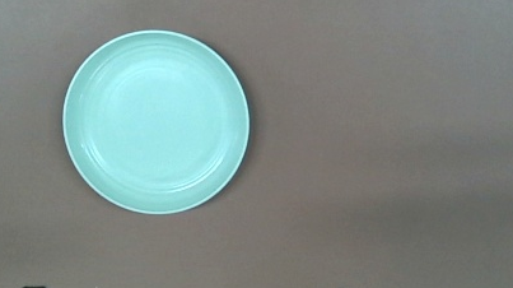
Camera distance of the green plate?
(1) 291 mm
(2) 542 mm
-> (2) 542 mm
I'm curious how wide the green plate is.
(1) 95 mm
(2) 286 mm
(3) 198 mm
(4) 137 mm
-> (3) 198 mm
